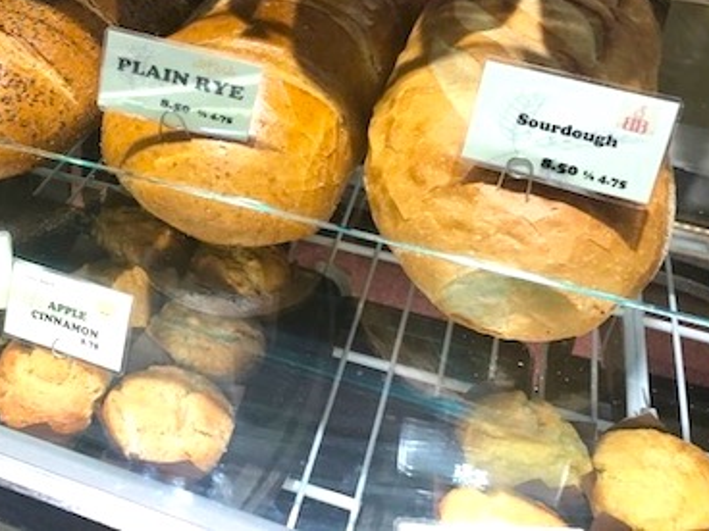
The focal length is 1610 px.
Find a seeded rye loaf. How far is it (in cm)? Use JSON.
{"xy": [51, 47], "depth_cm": 91.7}
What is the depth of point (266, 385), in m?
0.95
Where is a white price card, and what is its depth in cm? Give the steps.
Position in the image: (569, 131)
Edge pixels: (472, 112), (663, 151)
Size in pixels = sqrt((663 - 472)^2 + (151 - 112)^2) = 195 px
Physical size: about 9.2 cm
Distance = focal length * physical size / size in pixels = 1610 * 9.2 / 195 = 76.0 cm
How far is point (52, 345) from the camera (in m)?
0.94
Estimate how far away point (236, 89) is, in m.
0.83
